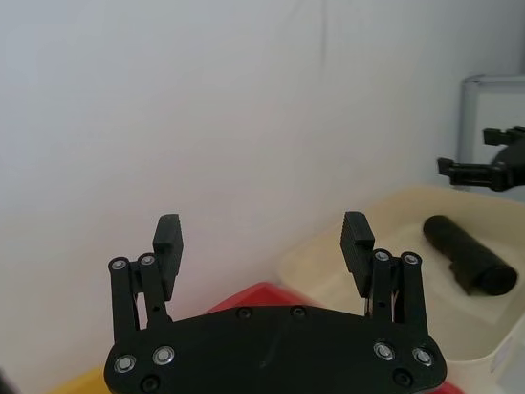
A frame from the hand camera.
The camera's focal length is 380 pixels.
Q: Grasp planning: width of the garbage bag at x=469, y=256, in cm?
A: 6.2 cm
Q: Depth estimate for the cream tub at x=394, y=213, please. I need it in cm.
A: 70.4 cm
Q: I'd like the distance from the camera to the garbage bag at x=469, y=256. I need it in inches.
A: 21.5 in
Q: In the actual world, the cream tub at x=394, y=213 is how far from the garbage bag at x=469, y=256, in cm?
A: 17.3 cm
